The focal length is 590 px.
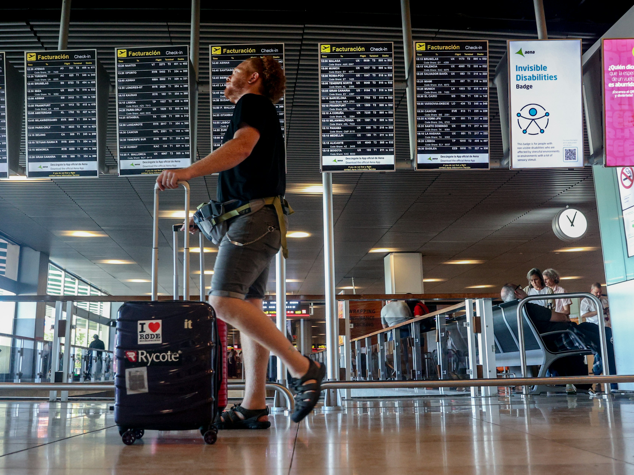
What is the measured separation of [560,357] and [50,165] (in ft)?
14.7

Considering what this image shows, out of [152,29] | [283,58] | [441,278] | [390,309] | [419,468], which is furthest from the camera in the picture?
[441,278]

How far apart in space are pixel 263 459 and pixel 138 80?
11.6ft

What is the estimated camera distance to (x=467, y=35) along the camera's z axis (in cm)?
540

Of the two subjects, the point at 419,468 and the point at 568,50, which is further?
the point at 568,50

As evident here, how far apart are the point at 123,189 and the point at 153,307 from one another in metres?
7.68

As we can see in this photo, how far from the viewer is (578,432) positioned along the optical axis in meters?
2.32

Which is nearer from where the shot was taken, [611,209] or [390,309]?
[611,209]

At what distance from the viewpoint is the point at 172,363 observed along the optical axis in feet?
7.41

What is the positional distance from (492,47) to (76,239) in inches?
420

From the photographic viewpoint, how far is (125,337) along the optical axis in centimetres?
227

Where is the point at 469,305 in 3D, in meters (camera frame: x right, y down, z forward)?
(1.47, 0.66, 5.73)

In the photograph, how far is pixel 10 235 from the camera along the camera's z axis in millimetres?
13183

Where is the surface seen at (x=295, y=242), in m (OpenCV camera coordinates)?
(-0.49, 0.11, 13.76)

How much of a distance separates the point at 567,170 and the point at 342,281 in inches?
481

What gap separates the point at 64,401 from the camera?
588 centimetres

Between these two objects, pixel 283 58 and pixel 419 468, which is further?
pixel 283 58

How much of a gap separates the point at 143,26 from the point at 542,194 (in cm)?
773

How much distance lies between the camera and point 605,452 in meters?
1.79

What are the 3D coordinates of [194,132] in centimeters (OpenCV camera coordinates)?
(-91, -78, 440)

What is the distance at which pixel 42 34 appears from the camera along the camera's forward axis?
5.29m

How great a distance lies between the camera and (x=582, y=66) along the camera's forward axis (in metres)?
4.36

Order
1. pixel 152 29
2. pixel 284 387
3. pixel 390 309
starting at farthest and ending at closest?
pixel 390 309, pixel 152 29, pixel 284 387
